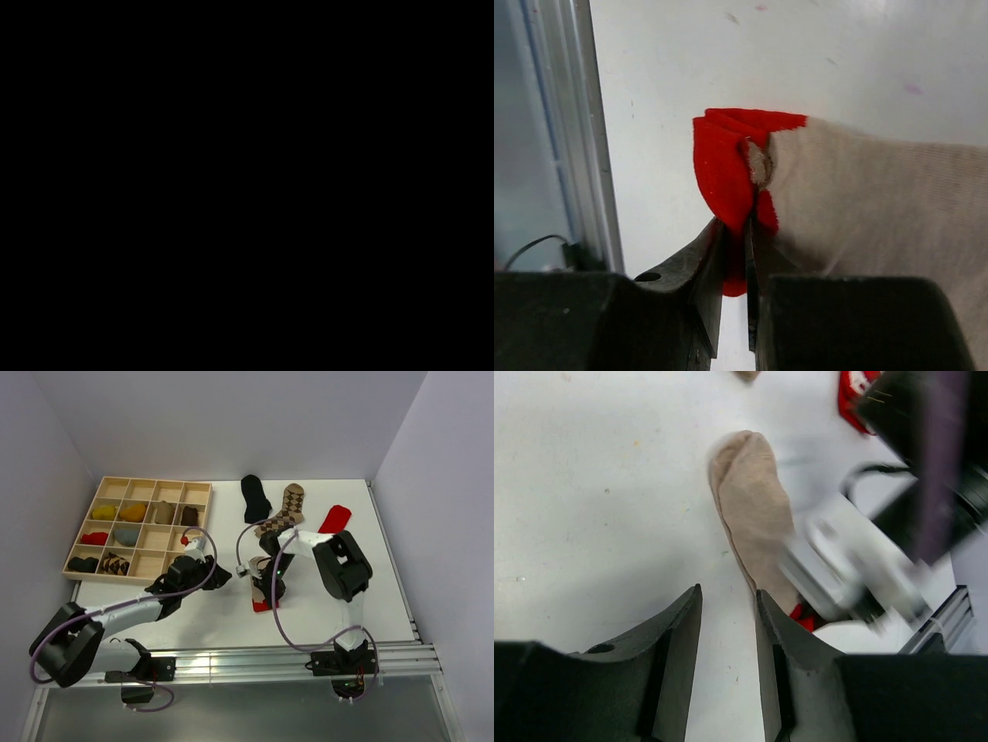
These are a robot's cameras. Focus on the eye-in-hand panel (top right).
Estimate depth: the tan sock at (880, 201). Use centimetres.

10.7 cm.

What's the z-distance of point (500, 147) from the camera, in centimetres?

36.0 cm.

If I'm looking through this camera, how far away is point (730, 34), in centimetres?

12.9 cm.

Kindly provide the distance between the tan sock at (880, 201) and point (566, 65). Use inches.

8.8 in.

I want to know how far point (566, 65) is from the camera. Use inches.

8.3 in.

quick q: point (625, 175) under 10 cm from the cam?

Nope.

